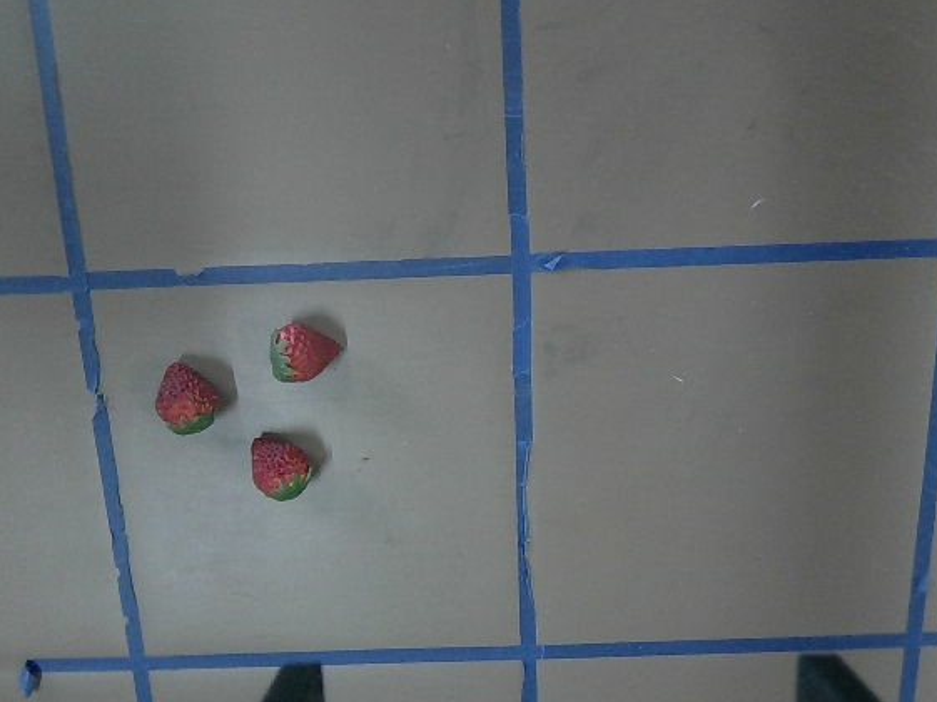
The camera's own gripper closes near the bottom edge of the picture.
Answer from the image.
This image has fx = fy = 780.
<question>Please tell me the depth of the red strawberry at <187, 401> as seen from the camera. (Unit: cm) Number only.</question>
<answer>41.2</answer>
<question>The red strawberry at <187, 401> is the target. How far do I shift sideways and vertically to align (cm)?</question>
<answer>17.9 to the left, 2.9 up</answer>
